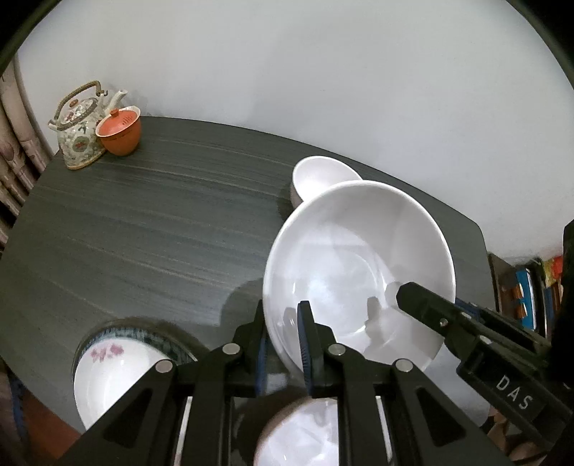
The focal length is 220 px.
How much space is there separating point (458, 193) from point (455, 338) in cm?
47.8

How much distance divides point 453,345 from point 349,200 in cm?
10.6

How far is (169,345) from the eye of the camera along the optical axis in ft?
0.648

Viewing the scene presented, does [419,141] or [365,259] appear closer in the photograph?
[365,259]

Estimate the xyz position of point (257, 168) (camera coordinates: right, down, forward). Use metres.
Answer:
(-0.038, -0.118, 0.327)

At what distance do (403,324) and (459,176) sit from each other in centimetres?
42.4

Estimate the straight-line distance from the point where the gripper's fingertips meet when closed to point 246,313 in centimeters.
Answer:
12.5

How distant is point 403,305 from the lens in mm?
126

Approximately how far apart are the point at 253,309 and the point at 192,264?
0.090 metres

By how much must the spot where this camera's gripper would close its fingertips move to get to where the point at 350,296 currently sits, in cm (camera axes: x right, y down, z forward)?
(4.8, 0.1, 1.6)

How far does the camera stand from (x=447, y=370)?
253 mm

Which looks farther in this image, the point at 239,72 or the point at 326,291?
the point at 239,72

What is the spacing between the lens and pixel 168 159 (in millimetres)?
303

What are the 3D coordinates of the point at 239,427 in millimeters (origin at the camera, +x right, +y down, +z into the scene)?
(-49, 207, 183)

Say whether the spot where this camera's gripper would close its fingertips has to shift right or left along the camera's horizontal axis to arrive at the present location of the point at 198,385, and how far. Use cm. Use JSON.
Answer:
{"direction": "left", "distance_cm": 2.6}

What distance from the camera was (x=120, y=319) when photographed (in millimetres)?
200

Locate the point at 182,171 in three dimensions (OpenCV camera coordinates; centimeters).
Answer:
(-15.2, -11.1, 29.9)

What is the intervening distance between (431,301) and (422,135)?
349mm

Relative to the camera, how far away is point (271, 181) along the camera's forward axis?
0.323 metres

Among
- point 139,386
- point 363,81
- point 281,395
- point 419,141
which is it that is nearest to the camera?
point 139,386

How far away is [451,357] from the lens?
0.866 feet

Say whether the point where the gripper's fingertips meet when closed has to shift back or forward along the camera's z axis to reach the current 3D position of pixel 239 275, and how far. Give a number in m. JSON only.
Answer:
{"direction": "forward", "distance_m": 0.126}

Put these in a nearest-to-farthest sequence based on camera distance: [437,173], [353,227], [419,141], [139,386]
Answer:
[139,386], [353,227], [419,141], [437,173]

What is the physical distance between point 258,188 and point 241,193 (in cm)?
2.6

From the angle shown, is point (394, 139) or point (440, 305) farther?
point (394, 139)

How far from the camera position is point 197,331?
0.220 metres

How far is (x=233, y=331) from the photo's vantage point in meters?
0.229
